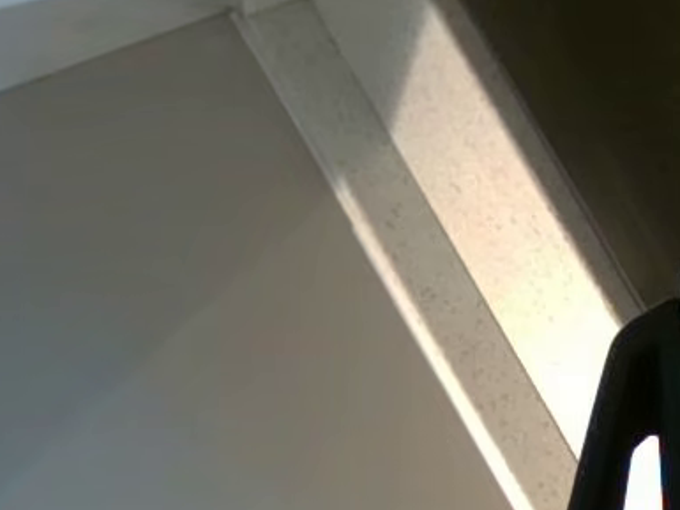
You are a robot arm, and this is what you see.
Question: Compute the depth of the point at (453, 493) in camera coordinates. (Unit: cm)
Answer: Its depth is about 68.0 centimetres.

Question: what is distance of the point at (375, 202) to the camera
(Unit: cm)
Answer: Approximately 71.9 centimetres.

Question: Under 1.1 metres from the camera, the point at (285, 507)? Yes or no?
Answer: yes

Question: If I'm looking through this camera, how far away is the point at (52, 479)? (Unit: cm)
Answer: The depth is 65.9 centimetres.

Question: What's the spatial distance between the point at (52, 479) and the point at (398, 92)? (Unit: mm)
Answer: They're about 285 millimetres apart.

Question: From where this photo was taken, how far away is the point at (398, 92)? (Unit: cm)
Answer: Its depth is about 67.8 centimetres.

